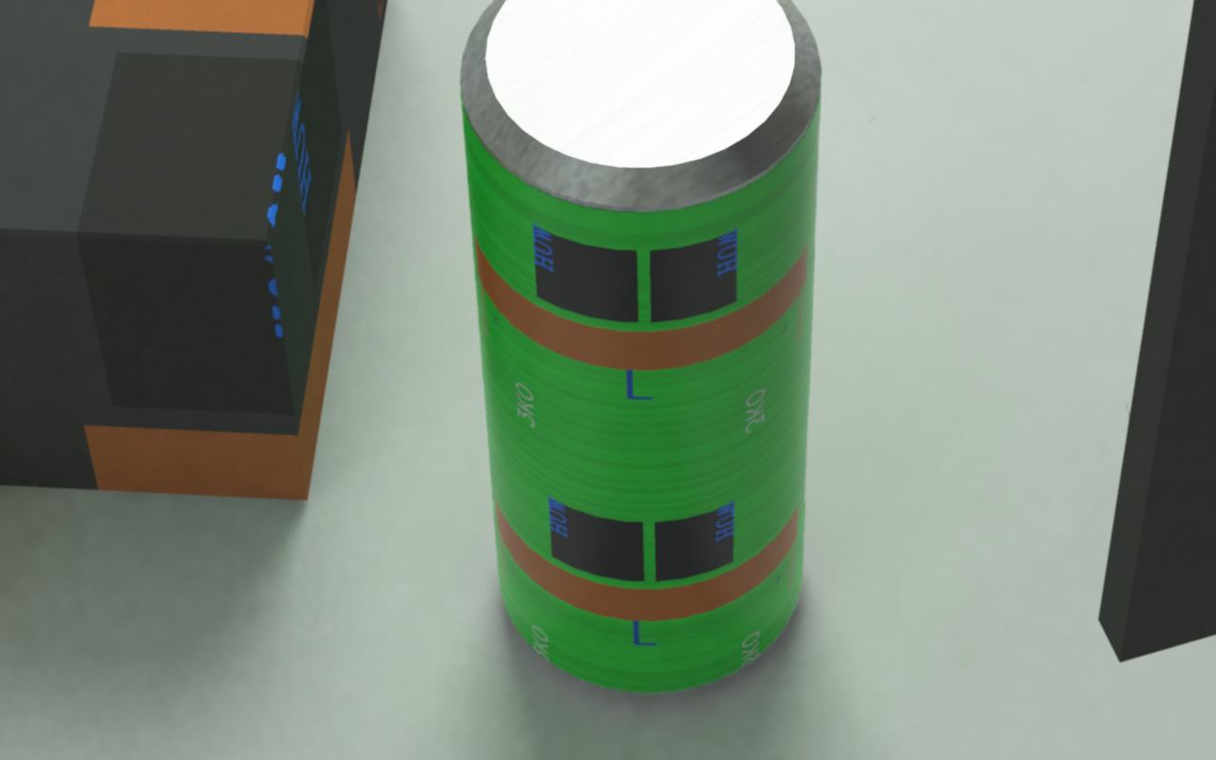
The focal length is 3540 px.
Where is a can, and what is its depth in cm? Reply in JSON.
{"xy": [645, 325], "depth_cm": 52.4}
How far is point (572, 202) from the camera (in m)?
0.505
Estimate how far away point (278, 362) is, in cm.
60.2
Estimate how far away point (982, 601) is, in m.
0.617
